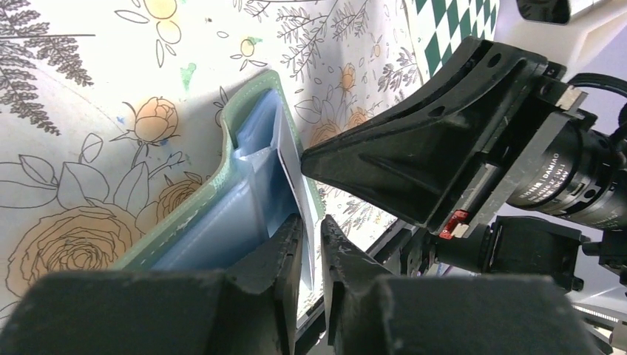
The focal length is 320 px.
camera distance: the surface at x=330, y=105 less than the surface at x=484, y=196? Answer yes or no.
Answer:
no
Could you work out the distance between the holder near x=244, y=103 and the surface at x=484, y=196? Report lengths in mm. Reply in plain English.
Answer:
Estimated: 132mm.
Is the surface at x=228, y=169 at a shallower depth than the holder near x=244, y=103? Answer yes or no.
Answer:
yes
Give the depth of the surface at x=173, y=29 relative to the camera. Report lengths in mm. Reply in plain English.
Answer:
I'd estimate 124mm.
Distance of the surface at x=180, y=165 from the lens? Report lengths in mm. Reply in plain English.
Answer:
Depth: 136mm.
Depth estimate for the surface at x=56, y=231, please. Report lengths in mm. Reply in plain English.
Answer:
About 105mm from the camera.
